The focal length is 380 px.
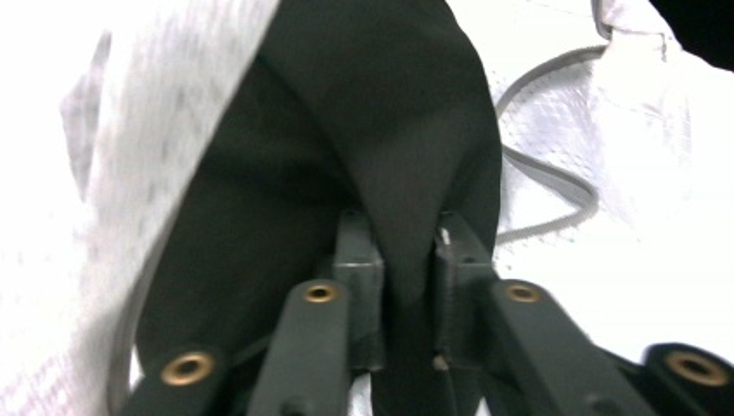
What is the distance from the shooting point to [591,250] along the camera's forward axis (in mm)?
190

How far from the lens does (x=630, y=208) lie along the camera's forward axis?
202 millimetres

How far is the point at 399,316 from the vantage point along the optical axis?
84mm

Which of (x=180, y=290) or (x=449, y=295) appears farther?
(x=180, y=290)

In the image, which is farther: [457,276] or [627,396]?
[457,276]

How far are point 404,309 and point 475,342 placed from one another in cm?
1.6

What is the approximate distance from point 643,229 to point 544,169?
0.198 ft

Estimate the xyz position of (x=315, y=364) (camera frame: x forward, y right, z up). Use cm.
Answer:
(5.3, -0.7, -2.2)

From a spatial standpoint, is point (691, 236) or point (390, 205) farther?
point (691, 236)

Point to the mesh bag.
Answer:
(624, 174)

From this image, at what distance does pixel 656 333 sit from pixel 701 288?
4.0 centimetres

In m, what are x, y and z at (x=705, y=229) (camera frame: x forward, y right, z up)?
(0.202, 0.184, -0.012)

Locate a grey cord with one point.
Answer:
(554, 174)

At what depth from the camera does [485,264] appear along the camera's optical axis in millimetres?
76

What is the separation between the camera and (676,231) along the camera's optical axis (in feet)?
0.657

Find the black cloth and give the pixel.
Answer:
(381, 104)

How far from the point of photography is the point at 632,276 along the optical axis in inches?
7.35

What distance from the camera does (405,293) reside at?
0.084 metres

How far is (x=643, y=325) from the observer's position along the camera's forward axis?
0.578 feet

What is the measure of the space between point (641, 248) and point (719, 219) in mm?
54
